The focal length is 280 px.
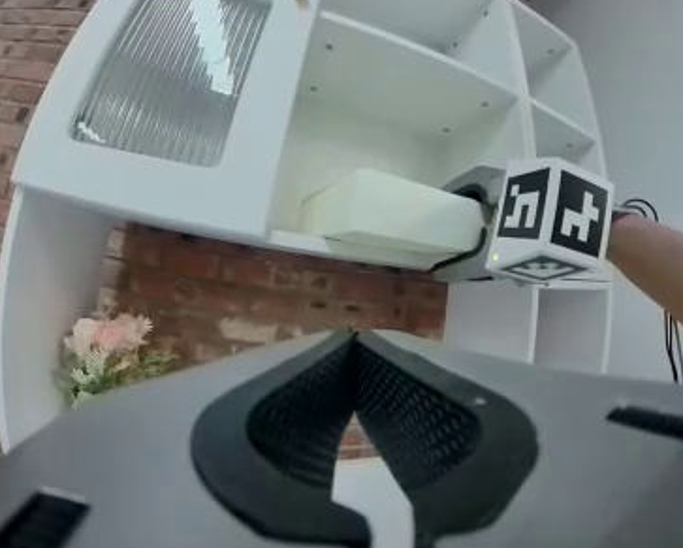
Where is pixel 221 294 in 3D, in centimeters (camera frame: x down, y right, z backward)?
(4.9, -24.4, -57.3)

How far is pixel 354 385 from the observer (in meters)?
0.12

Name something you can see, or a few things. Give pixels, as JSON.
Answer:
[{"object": "slab", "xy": [384, 213]}]

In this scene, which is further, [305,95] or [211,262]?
[211,262]

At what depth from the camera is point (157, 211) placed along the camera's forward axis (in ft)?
0.81

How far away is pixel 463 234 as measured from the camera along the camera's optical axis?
0.28m

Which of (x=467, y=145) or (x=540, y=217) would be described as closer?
(x=540, y=217)

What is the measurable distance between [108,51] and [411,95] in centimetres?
48.5

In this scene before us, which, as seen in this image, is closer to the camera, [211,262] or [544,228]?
[544,228]

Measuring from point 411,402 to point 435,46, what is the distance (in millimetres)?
873

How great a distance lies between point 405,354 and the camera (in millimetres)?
98

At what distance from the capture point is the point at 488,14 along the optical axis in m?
0.44

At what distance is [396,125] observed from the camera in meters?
0.56

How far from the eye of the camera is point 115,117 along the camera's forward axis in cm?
22.8

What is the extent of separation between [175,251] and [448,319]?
590 millimetres

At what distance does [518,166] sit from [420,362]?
19.3 centimetres

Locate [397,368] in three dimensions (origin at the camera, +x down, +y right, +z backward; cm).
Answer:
(3.0, 1.7, -9.1)

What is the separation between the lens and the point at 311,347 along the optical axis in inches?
4.16
